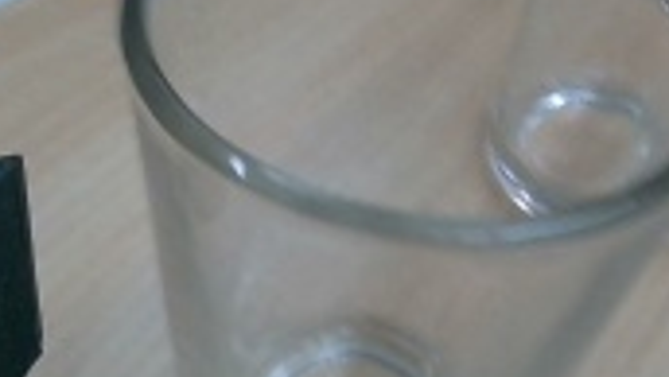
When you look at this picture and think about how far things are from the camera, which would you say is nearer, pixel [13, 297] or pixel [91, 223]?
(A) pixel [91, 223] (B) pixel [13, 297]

B

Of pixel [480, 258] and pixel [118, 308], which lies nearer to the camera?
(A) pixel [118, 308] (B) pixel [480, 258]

B

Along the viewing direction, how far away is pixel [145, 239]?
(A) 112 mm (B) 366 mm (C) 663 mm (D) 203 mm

D

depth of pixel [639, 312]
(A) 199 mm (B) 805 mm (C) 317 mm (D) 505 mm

A

